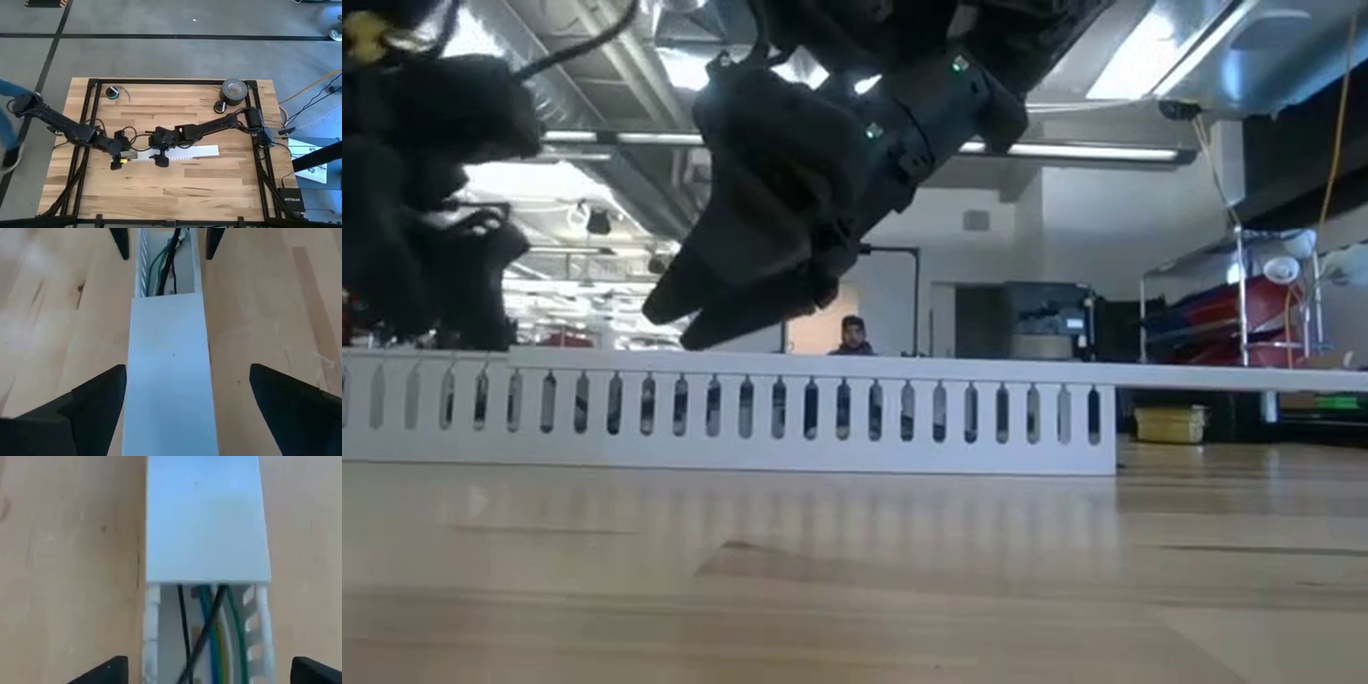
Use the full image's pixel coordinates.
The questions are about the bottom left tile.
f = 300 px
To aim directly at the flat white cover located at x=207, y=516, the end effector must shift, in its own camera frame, up.
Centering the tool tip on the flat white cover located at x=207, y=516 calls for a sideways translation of 0.4 centimetres to the right.
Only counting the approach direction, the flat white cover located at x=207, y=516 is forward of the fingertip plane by 3.7 centimetres.
